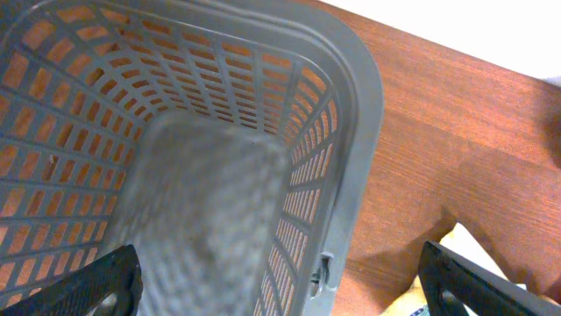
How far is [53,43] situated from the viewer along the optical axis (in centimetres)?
25.2

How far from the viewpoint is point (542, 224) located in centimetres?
45.2

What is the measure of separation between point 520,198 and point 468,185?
3.39 inches

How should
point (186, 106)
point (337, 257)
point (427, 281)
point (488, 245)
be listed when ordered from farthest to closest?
1. point (488, 245)
2. point (186, 106)
3. point (337, 257)
4. point (427, 281)

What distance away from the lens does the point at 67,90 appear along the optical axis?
11.79 inches

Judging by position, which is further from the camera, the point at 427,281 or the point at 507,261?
the point at 507,261

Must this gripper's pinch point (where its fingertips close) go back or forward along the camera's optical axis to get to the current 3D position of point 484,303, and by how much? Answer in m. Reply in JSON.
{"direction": "back", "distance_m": 0.029}

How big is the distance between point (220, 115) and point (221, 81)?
105mm

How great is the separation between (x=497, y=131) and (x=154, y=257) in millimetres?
584

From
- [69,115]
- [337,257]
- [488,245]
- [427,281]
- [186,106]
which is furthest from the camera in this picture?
[488,245]

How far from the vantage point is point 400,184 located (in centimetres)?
46.0

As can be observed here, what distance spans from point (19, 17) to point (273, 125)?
0.865 feet

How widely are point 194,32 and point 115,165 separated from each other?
25.2 cm

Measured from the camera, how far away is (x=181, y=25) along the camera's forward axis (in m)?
0.221

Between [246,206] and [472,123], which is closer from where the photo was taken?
[246,206]

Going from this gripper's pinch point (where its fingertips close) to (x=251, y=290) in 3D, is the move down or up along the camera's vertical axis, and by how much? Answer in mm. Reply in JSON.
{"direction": "down", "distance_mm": 152}

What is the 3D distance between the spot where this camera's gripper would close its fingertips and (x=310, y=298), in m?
0.091

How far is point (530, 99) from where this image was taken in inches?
19.14

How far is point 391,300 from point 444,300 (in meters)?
0.408

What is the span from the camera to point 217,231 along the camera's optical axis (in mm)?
415

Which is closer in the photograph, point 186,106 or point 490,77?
point 186,106

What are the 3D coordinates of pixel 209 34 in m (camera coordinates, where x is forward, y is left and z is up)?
(0.221, 0.057, 0.097)

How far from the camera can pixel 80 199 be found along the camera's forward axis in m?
0.342

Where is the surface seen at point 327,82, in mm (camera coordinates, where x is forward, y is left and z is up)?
(204, -33, 54)

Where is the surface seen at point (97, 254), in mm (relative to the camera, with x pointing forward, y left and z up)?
(402, 262, -137)

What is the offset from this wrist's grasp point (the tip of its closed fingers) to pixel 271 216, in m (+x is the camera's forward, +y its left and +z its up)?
(0.323, 0.014, -0.050)

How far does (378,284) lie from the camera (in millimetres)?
434
